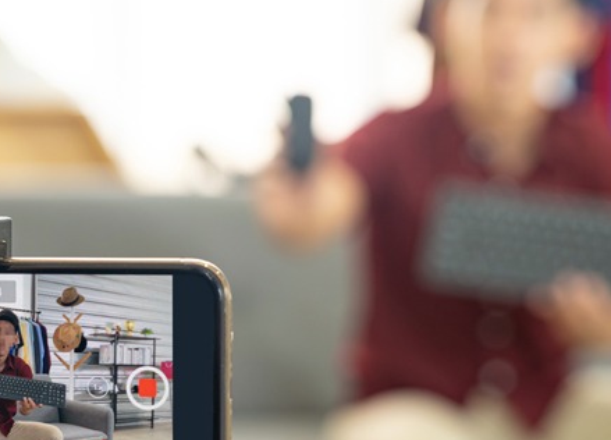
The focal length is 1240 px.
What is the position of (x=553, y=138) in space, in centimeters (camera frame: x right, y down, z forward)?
(30, -10, 151)

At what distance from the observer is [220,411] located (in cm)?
26

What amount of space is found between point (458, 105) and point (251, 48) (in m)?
0.69

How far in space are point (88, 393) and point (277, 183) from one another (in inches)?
43.1

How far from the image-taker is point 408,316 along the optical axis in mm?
1495

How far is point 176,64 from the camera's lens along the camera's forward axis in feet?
6.83

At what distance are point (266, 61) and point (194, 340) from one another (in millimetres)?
1907

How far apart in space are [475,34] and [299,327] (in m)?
0.42

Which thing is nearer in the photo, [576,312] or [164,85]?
[576,312]

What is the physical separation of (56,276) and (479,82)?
4.22 feet

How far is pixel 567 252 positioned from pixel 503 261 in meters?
0.07

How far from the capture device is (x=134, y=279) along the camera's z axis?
0.26 m

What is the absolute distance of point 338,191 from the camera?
1.42m

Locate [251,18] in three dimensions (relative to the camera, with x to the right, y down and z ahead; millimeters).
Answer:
(-93, -346, 2136)

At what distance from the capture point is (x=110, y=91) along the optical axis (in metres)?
2.04

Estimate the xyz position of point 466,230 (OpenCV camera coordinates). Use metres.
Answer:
(0.17, 0.01, 1.35)

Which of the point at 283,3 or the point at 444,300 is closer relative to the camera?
the point at 444,300

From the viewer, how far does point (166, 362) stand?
0.26m

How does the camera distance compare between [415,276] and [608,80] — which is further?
[608,80]

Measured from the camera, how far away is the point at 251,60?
6.99ft

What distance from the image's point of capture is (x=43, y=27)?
199 centimetres
